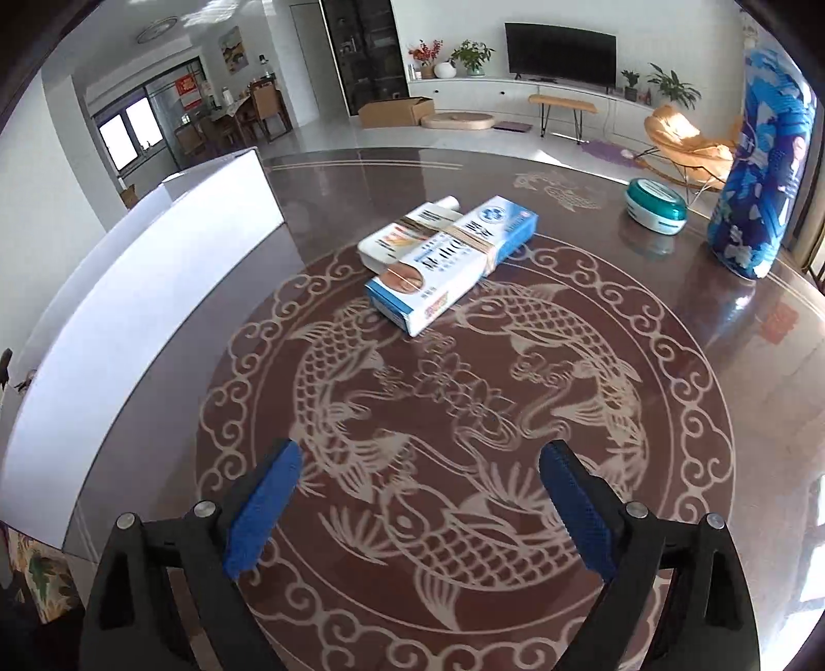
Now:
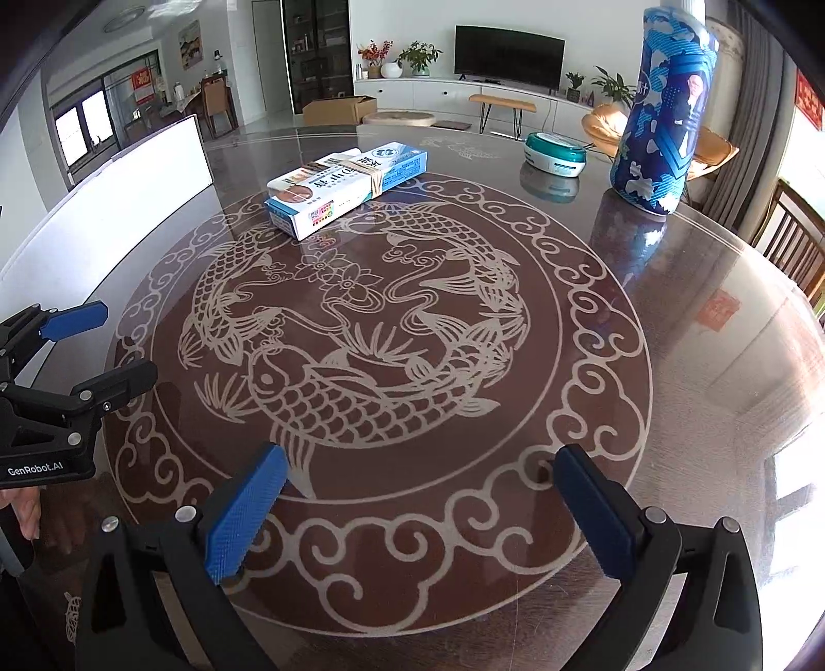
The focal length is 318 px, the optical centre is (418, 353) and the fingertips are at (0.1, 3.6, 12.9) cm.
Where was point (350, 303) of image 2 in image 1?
[484, 436]
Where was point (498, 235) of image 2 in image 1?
[618, 336]
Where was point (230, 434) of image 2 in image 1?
[370, 573]
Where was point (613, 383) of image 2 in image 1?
[704, 512]
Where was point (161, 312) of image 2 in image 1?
[255, 410]
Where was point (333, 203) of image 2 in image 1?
[449, 293]
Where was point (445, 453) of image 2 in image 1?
[568, 590]
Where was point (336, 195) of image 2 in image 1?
[451, 283]
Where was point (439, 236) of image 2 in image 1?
[564, 341]
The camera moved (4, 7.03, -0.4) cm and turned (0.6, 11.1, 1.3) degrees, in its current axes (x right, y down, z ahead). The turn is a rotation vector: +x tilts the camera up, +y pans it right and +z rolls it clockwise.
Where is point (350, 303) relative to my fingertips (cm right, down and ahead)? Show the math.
Match in image 1: (484, 436)
Lens distortion: small
Corrected for the turn = (484, 436) rotated by (-0.6, -11.1, -1.3) degrees = (423, 437)
Shift in y = 437 − 303 = 134 px
Pixels from centre = 437 − 353 = 84 px
Depth = (focal length × move down − pixels from centre × move ahead) ÷ shift = (318 × 7.03 − 84 × (-0.4)) ÷ 134 = (2235.54 − (-33.6)) ÷ 134 = 2269.14 ÷ 134 = 16.9 cm
Right of the camera = (x − centre x) × depth ÷ focal length = (350 − 418) × 16.9 ÷ 318 = -3.6 cm
Down from the camera = (y − centre y) × depth ÷ focal length = (303 − 353) × 16.9 ÷ 318 = -2.7 cm
From the fingertips = (right, down, depth) − fingertips = (-3.6, -2.7, 16.9) − (0.1, 3.6, 12.9) = (-3.7, -6.3, 4.0) cm
Is that point where the fingertips would close? no
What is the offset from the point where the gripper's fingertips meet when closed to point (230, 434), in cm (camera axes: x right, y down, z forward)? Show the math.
Match in image 1: (370, 573)
Lens distortion: too large to triangulate
Depth by eye ≈ 11.8 cm
Right of the camera ≈ -8.3 cm
Down from the camera ≈ 3.6 cm
From the fingertips = (right, down, depth) − fingertips = (-8.3, 3.6, 11.8) − (0.1, 3.6, 12.9) = (-8.4, 0.0, -1.1) cm
Is that point where the fingertips would close? no
